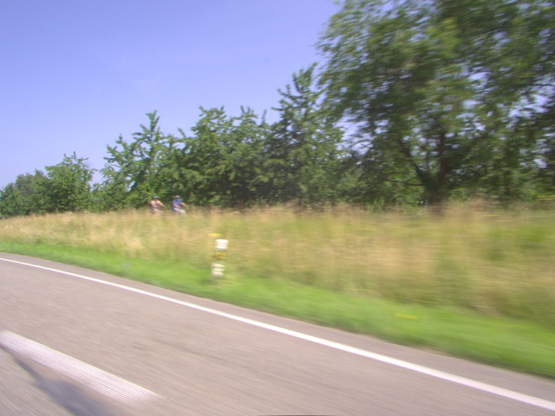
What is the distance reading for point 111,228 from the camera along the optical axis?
644 inches

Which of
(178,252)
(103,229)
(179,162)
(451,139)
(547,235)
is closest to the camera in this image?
(547,235)

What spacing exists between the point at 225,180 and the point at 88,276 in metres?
16.3

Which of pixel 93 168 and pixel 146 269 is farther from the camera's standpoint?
pixel 93 168

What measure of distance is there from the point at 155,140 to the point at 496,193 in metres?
25.1

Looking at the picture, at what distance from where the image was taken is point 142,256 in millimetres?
12622

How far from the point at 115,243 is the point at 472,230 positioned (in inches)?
499

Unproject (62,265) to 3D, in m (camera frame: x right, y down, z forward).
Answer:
(-6.67, 1.72, 10.99)

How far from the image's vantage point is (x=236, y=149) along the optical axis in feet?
79.9

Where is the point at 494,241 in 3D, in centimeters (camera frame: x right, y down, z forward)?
(438, 66, 662)

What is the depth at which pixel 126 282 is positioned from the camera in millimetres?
7997

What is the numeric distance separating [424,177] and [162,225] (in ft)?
36.7

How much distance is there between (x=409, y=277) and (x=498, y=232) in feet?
7.69

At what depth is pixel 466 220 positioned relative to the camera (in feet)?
23.5

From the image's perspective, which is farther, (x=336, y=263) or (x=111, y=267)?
(x=111, y=267)

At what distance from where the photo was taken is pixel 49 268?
10.2 m

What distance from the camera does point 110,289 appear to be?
7240 millimetres

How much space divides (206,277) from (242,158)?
54.1 ft

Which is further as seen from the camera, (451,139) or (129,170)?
(129,170)

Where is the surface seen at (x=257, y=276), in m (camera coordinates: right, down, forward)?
(-0.46, 1.58, 8.19)

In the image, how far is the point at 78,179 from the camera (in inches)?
1594

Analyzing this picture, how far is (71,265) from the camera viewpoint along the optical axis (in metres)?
10.8

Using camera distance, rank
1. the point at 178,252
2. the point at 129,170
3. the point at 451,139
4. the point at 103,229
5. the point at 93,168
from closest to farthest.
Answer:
the point at 178,252, the point at 451,139, the point at 103,229, the point at 129,170, the point at 93,168
